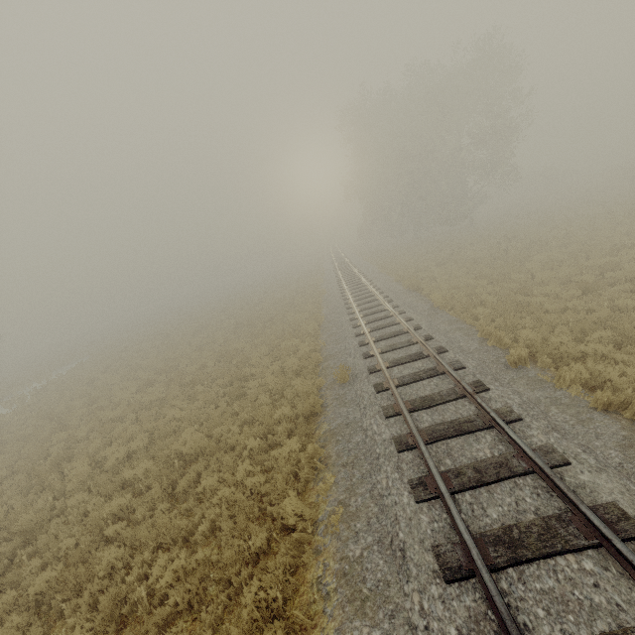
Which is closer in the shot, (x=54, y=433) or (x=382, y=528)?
(x=382, y=528)

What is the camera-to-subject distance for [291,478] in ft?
23.0

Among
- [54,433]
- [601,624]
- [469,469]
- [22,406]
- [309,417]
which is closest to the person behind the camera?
[601,624]

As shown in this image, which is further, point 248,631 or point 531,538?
point 248,631

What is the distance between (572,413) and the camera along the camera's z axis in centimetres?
615

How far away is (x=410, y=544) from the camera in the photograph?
4.63 m

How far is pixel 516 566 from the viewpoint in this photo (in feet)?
12.9

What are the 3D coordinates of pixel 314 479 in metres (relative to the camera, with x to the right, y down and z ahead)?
(-0.08, 3.63, 7.11)

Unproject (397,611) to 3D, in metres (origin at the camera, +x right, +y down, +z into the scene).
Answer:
(1.01, 3.72, 4.02)

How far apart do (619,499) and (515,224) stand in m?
30.6

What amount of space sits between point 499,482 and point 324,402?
210 inches

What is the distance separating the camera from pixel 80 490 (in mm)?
9500

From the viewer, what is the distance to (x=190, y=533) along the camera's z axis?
6.89m

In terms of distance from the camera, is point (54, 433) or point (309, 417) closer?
point (309, 417)

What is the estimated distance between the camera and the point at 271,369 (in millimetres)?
13672

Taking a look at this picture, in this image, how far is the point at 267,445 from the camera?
8.73m

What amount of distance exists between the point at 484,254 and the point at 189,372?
67.5 feet

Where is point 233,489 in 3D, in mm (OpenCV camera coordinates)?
(-1895, 3891, 7176)

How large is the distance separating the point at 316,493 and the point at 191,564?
2.58 metres

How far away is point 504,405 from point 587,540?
9.90 feet

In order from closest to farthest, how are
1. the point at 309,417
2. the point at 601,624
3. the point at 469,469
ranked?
the point at 601,624 → the point at 469,469 → the point at 309,417

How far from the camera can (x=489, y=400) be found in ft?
23.0
